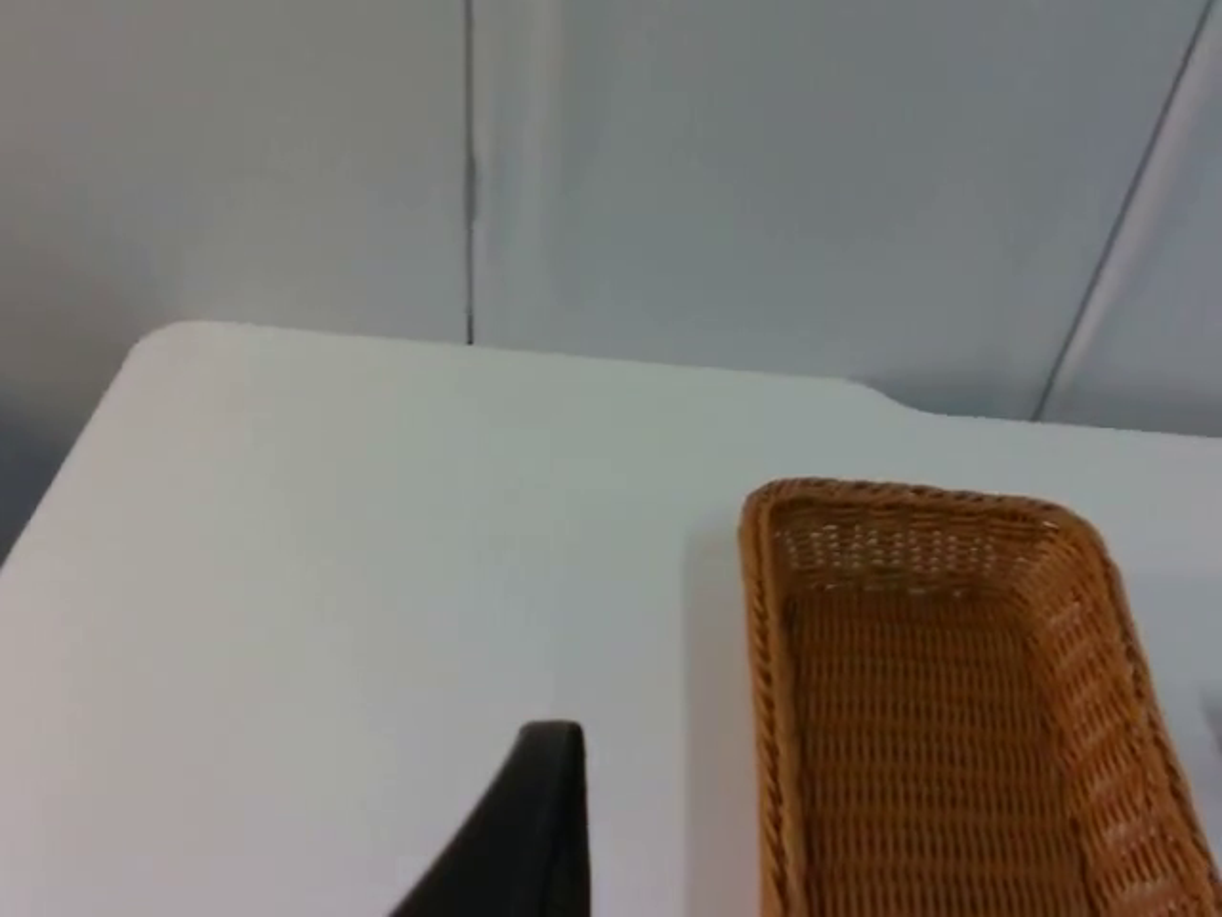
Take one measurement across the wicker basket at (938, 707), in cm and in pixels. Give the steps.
Physical size ≈ 18.2 cm
Opposite edges: (753, 698), (1156, 698)
Apparent size = 1156 - 753 = 403 px
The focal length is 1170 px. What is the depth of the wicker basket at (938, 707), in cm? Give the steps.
Depth = focal length · physical size / apparent size = 1170 · 18.2 / 403 = 52.8 cm
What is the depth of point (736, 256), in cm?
73.4
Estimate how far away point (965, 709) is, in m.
0.583
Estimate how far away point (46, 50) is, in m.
0.658
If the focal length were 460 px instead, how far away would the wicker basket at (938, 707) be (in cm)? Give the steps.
Depth = focal length · physical size / apparent size = 460 · 18.2 / 403 = 20.8 cm
